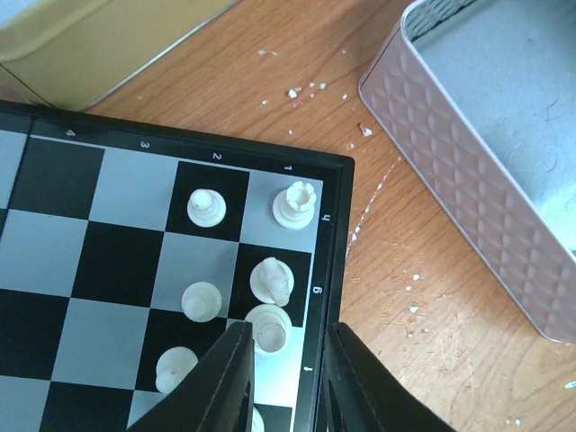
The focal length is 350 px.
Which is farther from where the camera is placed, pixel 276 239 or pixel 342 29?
pixel 342 29

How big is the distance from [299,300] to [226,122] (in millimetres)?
93

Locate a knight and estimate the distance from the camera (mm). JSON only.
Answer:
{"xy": [271, 280], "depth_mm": 120}

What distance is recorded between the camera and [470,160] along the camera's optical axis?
0.14 m

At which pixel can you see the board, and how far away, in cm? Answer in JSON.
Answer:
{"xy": [330, 235], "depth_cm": 15.5}

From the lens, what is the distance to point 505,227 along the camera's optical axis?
148 millimetres

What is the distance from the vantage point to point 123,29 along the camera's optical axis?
14.5 cm

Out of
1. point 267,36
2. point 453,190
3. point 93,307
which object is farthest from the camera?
point 267,36

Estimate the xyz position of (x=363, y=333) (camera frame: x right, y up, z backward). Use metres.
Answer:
(0.037, -0.055, -0.166)

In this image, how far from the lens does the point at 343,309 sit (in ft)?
0.55

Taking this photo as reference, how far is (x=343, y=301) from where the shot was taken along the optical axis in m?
0.17

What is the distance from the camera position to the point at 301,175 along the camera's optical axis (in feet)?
0.52

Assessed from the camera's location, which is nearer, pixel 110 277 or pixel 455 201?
pixel 110 277

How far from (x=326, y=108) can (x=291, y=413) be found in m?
0.14

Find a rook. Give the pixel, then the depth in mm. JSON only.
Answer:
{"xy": [297, 202], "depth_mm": 129}

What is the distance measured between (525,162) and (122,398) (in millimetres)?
221

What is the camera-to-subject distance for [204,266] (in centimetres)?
14.7

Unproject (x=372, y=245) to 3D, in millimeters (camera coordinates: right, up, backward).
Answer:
(43, -14, -173)

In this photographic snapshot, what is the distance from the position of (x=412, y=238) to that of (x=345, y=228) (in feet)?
0.14

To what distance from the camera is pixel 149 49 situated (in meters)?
0.17
